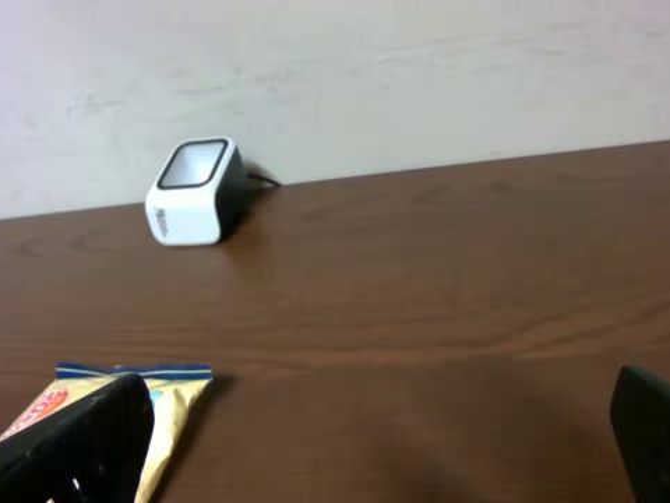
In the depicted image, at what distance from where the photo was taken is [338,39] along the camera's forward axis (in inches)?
20.46

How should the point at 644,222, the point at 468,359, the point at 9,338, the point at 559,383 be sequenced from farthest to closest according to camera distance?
the point at 9,338
the point at 644,222
the point at 468,359
the point at 559,383

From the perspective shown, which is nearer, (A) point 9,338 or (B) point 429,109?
(A) point 9,338

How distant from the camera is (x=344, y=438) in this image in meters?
0.276

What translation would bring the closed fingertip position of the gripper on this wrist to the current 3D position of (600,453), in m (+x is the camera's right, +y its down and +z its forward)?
(0.135, 0.075, 0.137)

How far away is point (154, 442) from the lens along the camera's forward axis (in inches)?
10.87

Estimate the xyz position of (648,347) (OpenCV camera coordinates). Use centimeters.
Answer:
(20.8, 6.4, 28.1)

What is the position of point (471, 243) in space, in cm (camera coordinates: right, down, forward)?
(13.1, -0.7, 42.4)

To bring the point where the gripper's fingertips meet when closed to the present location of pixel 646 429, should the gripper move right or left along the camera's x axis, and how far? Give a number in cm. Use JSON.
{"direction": "right", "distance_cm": 5.0}

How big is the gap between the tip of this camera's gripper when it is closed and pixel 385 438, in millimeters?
192

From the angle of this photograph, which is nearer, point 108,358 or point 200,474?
point 200,474

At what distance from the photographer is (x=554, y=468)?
0.756ft

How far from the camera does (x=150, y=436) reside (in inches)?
3.85

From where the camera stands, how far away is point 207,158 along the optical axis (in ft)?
1.747

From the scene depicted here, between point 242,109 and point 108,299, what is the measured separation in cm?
27.4

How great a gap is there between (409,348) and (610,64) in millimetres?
422

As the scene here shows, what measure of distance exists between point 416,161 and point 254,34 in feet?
0.806

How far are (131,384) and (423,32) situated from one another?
513 mm

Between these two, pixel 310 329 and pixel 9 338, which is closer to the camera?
pixel 310 329

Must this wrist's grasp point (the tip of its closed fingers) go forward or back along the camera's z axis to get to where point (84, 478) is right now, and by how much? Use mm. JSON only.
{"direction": "back", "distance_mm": 18}

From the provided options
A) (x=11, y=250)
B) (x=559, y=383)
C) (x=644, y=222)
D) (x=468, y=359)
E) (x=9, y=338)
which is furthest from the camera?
(x=11, y=250)

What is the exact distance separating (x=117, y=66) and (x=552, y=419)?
600 millimetres

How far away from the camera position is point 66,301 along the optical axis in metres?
0.478

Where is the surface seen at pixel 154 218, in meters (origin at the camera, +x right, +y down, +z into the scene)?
(-0.197, -0.036, 0.515)

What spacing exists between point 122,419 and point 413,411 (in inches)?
8.80

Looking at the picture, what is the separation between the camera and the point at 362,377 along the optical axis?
0.312 m

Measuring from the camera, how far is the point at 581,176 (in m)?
0.491
